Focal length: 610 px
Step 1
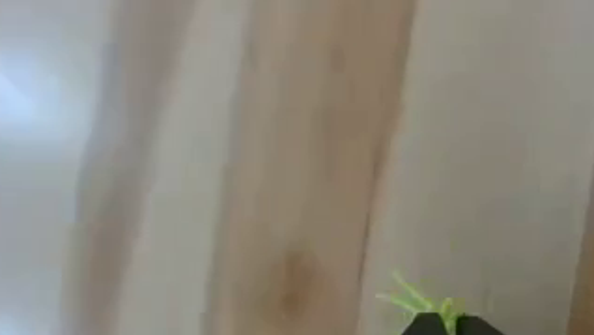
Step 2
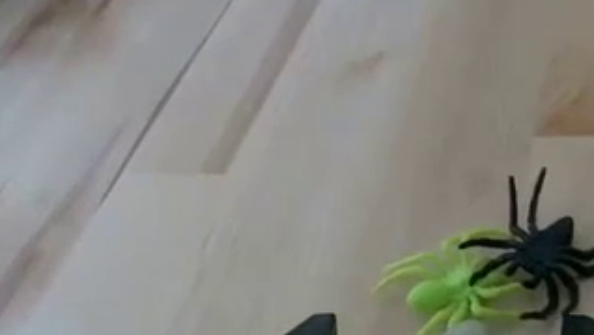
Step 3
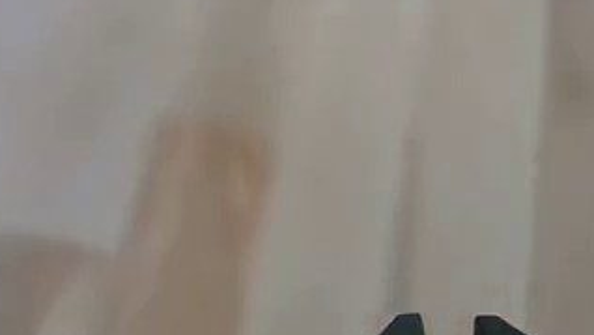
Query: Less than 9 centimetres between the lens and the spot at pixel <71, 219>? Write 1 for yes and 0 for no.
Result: 0
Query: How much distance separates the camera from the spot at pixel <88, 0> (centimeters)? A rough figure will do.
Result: The image puts the spot at pixel <88, 0> at a depth of 24 centimetres.
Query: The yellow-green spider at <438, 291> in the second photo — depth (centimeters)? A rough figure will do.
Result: The scene depth at the yellow-green spider at <438, 291> in the second photo is 12 centimetres.
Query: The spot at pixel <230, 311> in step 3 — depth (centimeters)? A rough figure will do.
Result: The depth of the spot at pixel <230, 311> in step 3 is 19 centimetres.
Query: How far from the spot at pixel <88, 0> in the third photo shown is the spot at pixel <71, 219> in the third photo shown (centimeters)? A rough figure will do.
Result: Taking depth into account, the spot at pixel <71, 219> in the third photo shown and the spot at pixel <88, 0> in the third photo shown are 8 centimetres apart.
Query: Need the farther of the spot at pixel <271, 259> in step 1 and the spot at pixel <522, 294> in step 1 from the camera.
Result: Comparing the spot at pixel <522, 294> in step 1 and the spot at pixel <271, 259> in step 1, the more distant object is the spot at pixel <271, 259> in step 1.
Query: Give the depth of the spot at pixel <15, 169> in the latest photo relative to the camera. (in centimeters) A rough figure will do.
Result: The estimated depth of the spot at pixel <15, 169> in the latest photo from the camera is 22 centimetres.
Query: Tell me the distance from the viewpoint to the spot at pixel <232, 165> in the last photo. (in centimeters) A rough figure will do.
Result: Measured from the camera, the spot at pixel <232, 165> in the last photo is 21 centimetres away.
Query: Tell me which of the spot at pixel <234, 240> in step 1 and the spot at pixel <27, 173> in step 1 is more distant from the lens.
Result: Between the spot at pixel <27, 173> in step 1 and the spot at pixel <234, 240> in step 1, the one that lies farther from the camera is the spot at pixel <27, 173> in step 1.
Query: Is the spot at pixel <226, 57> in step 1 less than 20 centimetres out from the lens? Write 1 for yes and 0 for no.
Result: 1
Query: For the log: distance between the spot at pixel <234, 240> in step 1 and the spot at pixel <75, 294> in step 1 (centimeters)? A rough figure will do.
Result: A straight line from the spot at pixel <234, 240> in step 1 to the spot at pixel <75, 294> in step 1 would be 5 centimetres long.
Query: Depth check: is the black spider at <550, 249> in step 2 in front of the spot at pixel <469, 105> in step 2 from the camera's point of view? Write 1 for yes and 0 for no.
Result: 1
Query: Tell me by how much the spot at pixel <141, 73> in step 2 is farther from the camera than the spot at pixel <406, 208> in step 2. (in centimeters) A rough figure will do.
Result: The depth of the spot at pixel <141, 73> in step 2 minus the depth of the spot at pixel <406, 208> in step 2 comes out to 10 centimetres.
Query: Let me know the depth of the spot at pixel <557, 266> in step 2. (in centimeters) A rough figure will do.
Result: The z-distance from the camera to the spot at pixel <557, 266> in step 2 is 11 centimetres.
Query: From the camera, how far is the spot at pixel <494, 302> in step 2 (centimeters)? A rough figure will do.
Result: The spot at pixel <494, 302> in step 2 appears at a camera distance of 11 centimetres.
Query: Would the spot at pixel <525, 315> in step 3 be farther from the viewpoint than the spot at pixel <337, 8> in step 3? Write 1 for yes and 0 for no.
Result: 0
